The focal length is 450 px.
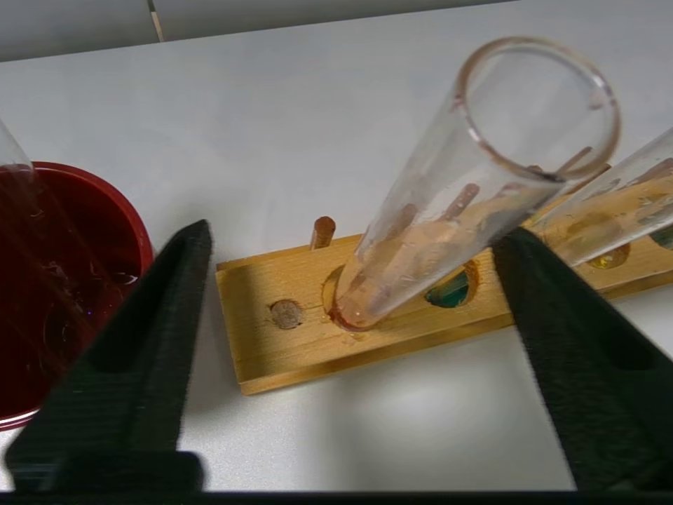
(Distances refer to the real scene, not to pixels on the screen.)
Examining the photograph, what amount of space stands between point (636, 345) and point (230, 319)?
100 mm

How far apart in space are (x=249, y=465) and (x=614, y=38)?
36.1 cm

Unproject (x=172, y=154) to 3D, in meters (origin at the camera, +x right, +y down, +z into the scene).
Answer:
(-0.092, -0.055, 0.248)

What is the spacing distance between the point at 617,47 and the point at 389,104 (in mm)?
176

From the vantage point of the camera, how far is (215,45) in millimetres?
280

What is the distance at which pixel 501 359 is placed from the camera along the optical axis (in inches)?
9.11

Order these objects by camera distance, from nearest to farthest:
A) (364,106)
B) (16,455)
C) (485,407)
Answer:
(16,455) → (485,407) → (364,106)

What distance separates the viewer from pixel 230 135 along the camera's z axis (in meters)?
0.26

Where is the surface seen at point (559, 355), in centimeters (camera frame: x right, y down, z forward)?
(4.2, 1.9, 8.7)

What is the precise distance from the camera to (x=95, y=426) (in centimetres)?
6.4

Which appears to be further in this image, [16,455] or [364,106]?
[364,106]

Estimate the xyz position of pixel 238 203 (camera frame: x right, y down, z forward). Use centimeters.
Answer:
(-5.3, -2.6, 24.3)

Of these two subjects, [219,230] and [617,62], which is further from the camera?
[617,62]

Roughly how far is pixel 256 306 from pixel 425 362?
0.12 metres

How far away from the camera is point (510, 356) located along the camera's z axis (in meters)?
0.23

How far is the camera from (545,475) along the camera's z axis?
0.703 ft

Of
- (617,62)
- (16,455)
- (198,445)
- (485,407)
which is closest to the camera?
(16,455)

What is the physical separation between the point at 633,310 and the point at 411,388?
133mm

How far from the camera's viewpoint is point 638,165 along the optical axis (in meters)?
0.11

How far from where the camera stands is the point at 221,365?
212mm

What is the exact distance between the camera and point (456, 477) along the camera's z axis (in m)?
0.21

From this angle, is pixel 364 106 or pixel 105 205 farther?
pixel 364 106

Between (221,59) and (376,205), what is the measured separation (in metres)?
0.14
